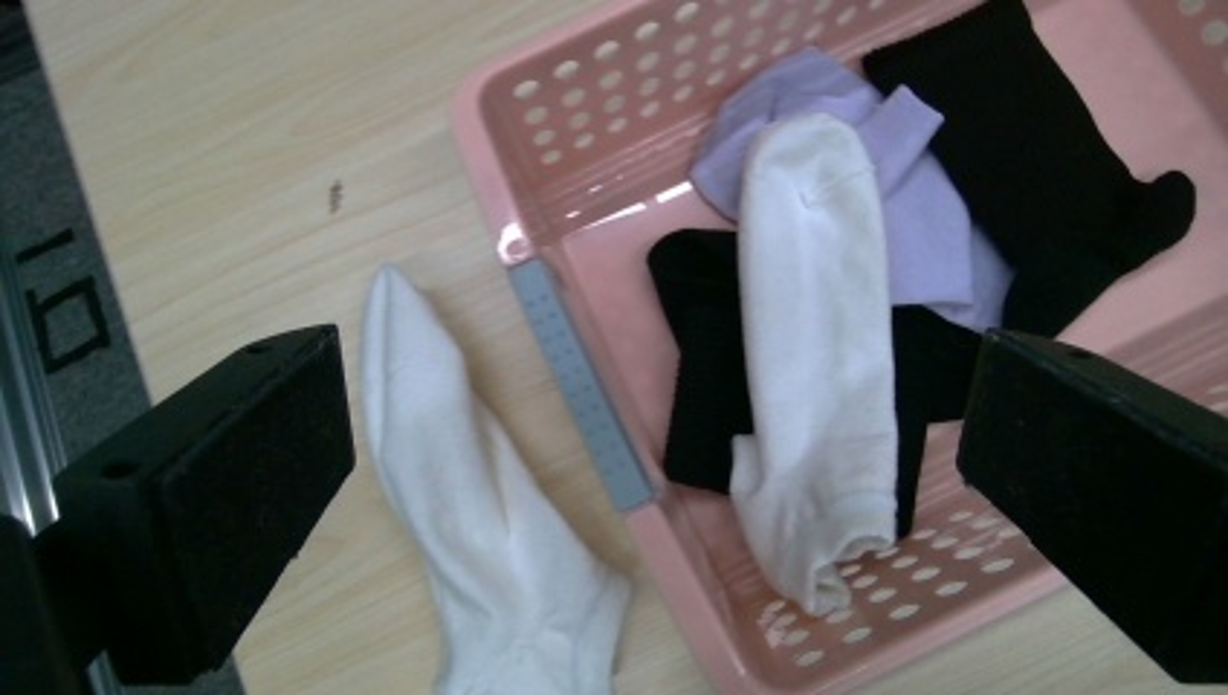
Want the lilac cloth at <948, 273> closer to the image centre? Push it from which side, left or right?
right

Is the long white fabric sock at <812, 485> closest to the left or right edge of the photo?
right

